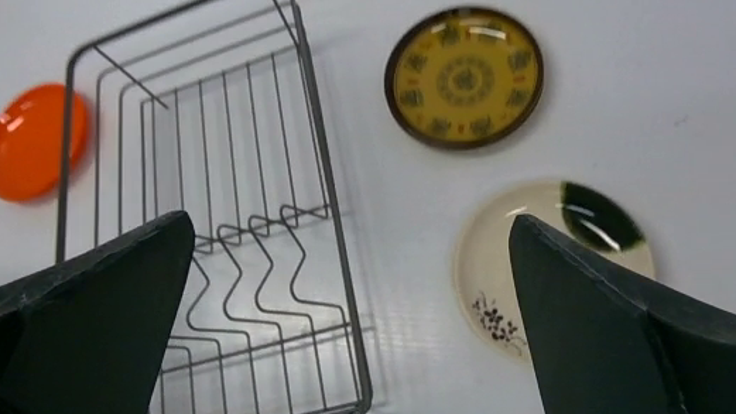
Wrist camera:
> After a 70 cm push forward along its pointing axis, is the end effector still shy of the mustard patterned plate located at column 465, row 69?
No
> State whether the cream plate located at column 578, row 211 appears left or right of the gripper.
Looks like right.
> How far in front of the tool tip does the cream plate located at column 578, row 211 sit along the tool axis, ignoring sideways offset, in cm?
Approx. 18.1 cm.
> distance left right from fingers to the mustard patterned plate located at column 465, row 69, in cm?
9.6 cm to the right or so.
